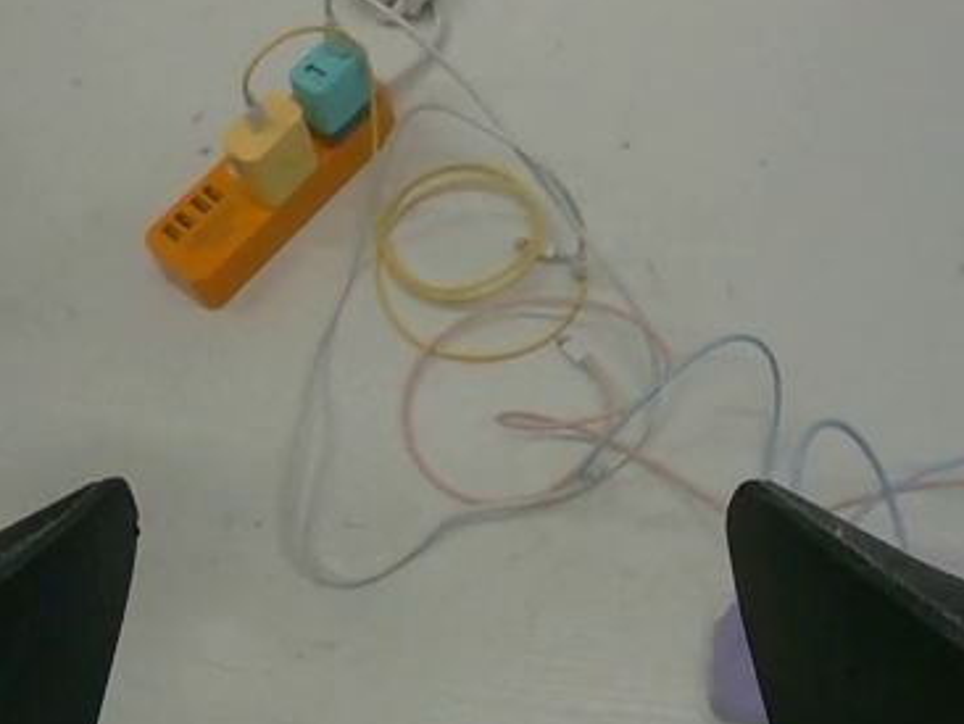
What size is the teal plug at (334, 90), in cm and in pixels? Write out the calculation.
True span ≈ 4.3 cm
Endpoints: (306, 58), (360, 120)
Span in pixels = √((360 − 306)² + (120 − 58)²) = 82 px
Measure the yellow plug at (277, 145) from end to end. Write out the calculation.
True span ≈ 4.3 cm
Endpoints: (240, 177), (304, 123)
Span in pixels = √((304 − 240)² + (177 − 123)²) = 84 px
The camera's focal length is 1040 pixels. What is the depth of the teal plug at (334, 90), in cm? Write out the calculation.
Distance from the camera = focal length × true span / span in pixels = 1040 × 4.3 / 82 = 54.5 cm
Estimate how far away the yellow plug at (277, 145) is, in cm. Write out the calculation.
Distance from the camera = focal length × true span / span in pixels = 1040 × 4.3 / 84 = 53.2 cm
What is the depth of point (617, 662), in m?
0.465
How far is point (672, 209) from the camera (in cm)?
56.2
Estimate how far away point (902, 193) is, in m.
0.551
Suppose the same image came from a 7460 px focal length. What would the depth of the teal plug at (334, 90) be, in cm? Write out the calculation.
Distance from the camera = focal length × true span / span in pixels = 7460 × 4.3 / 82 = 391.2 cm
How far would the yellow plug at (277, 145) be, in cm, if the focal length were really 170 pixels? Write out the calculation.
Distance from the camera = focal length × true span / span in pixels = 170 × 4.3 / 84 = 8.7 cm
